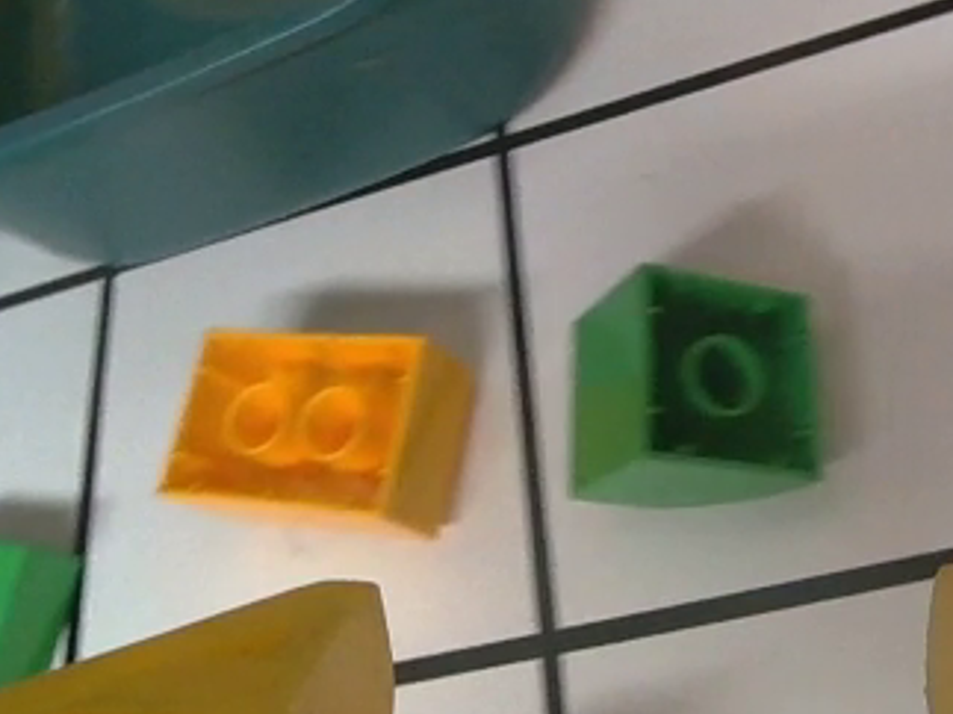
Q: If I'm facing the camera, should I look to my left or right of the green lego @ (697, 387) to find the orange lego @ (296, 420)?
A: Right
Q: In a horizontally flipped copy of this photo, which side of the green lego @ (697, 387) would the orange lego @ (296, 420) be on: right or left?
A: Right
